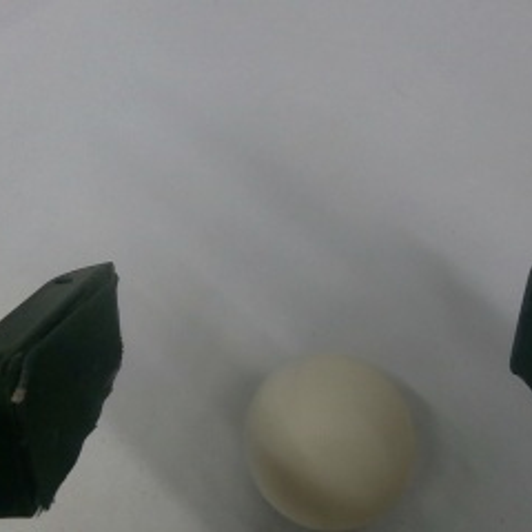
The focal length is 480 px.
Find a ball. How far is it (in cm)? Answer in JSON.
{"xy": [331, 451], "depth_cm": 9.9}
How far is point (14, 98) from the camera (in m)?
0.188
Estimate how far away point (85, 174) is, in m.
0.173
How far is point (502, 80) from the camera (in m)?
0.187
